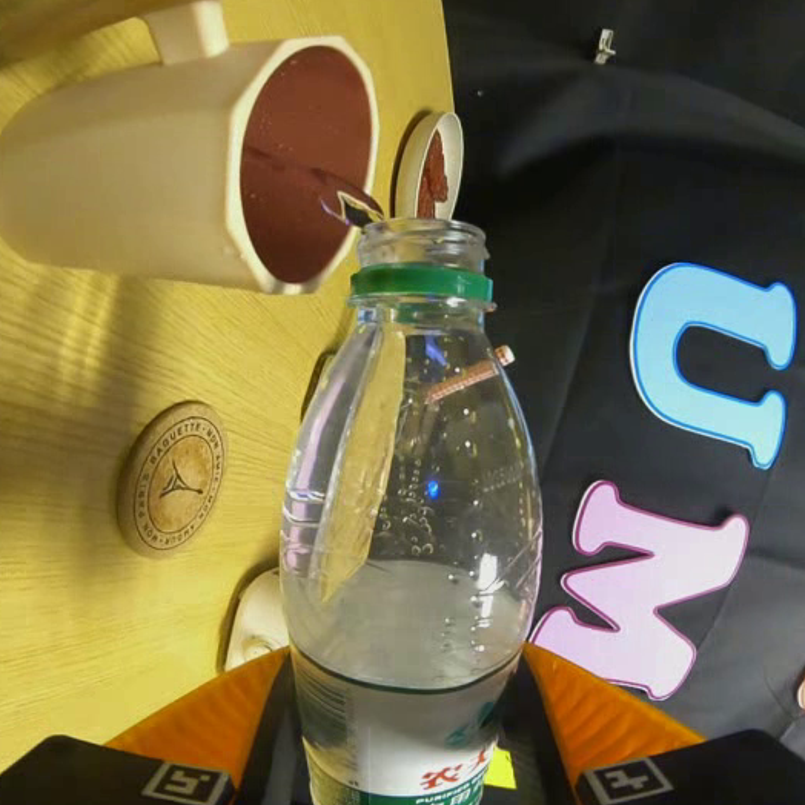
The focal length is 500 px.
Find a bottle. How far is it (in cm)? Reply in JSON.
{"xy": [412, 532], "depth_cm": 9.3}
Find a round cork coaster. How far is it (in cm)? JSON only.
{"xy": [172, 475], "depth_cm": 23.4}
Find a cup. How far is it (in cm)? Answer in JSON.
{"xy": [166, 168], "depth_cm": 6.9}
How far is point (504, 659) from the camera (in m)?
0.103
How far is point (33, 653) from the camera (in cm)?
15.0
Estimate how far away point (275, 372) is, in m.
0.327
